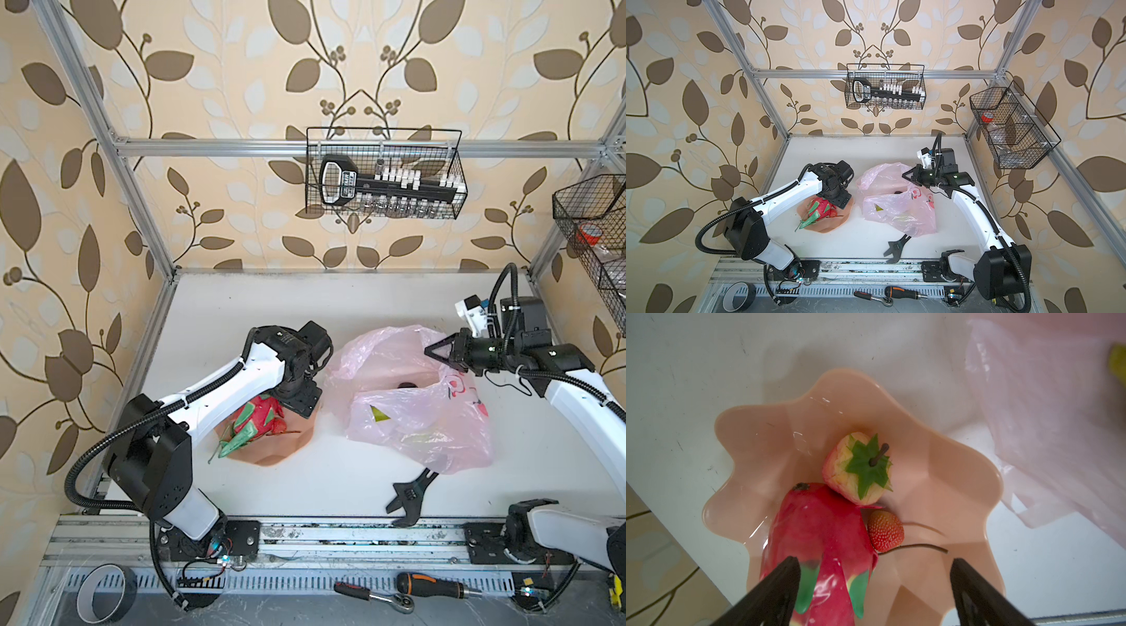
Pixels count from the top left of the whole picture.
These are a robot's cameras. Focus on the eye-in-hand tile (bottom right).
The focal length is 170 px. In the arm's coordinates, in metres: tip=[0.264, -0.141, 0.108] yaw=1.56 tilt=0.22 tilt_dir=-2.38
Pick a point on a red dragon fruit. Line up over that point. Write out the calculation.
Red dragon fruit: at (820, 530)
Where the gripper would land: (889, 491)
Gap right in the image ≈ -0.042 m
Gap up in the image ≈ 0.002 m
Image right, in the arm's axes = (cos(yaw), sin(yaw)) = (cos(1.56), sin(1.56)) = (0.011, 1.000)
Image up, in the arm's axes = (-sin(yaw), cos(yaw)) = (-1.000, 0.011)
Move = gap right × image right + gap up × image up = -0.042 × (0.011, 1.000) + 0.002 × (-1.000, 0.011) = (-0.002, -0.042) m
New position = tip + move = (0.264, -0.141) + (-0.002, -0.042) = (0.262, -0.183) m
Length of the move = √((-0.002)² + (-0.042)²) = 0.042 m
Lined up before moving (within 0.02 m)? 0.042 ≥ 0.02, so no
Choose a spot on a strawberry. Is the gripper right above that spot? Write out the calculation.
Strawberry: at (885, 531)
Where the gripper would land: (889, 491)
Gap right in the image ≈ -0.001 m
Gap up in the image ≈ -0.026 m
Image right, in the arm's axes = (cos(yaw), sin(yaw)) = (cos(1.56), sin(1.56)) = (0.011, 1.000)
Image up, in the arm's axes = (-sin(yaw), cos(yaw)) = (-1.000, 0.011)
Move = gap right × image right + gap up × image up = -0.001 × (0.011, 1.000) + (-0.026) × (-1.000, 0.011) = (0.026, -0.001) m
New position = tip + move = (0.264, -0.141) + (0.026, -0.001) = (0.290, -0.142) m
Length of the move = √(0.026² + (-0.001)²) = 0.026 m
Lined up (within 0.02 m)? 0.026 ≥ 0.02, so no
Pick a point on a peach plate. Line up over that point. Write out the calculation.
Peach plate: at (937, 481)
Where the gripper would land: (889, 491)
Gap right in the image ≈ 0.042 m
Gap up in the image ≈ 0.022 m
Image right, in the arm's axes = (cos(yaw), sin(yaw)) = (cos(1.56), sin(1.56)) = (0.011, 1.000)
Image up, in the arm's axes = (-sin(yaw), cos(yaw)) = (-1.000, 0.011)
Move = gap right × image right + gap up × image up = 0.042 × (0.011, 1.000) + 0.022 × (-1.000, 0.011) = (-0.022, 0.042) m
New position = tip + move = (0.264, -0.141) + (-0.022, 0.042) = (0.242, -0.099) m
Length of the move = √((-0.022)² + 0.042²) = 0.047 m
Lined up before moving (within 0.02 m)? 0.047 ≥ 0.02, so no
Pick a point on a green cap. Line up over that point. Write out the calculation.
Green cap: at (858, 467)
Where the gripper would land: (889, 491)
Gap right in the image ≈ -0.016 m
Gap up in the image ≈ 0.042 m
Image right, in the arm's axes = (cos(yaw), sin(yaw)) = (cos(1.56), sin(1.56)) = (0.011, 1.000)
Image up, in the arm's axes = (-sin(yaw), cos(yaw)) = (-1.000, 0.011)
Move = gap right × image right + gap up × image up = -0.016 × (0.011, 1.000) + 0.042 × (-1.000, 0.011) = (-0.042, -0.016) m
New position = tip + move = (0.264, -0.141) + (-0.042, -0.016) = (0.222, -0.157) m
Length of the move = √((-0.042)² + (-0.016)²) = 0.045 m
Lined up before moving (within 0.02 m)? 0.045 ≥ 0.02, so no
